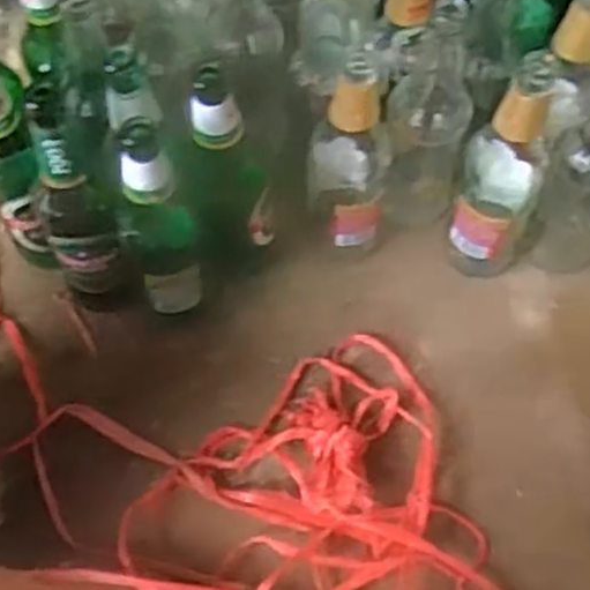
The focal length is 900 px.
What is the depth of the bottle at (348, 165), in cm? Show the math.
Edges: (366, 54), (334, 249)
Real size ≈ 16.8 cm
Size in pixels = sqrt((366 - 334)^2 + (249 - 54)^2) = 198 px
Depth = focal length * real size / size in pixels = 900 * 16.8 / 198 = 76.4 cm
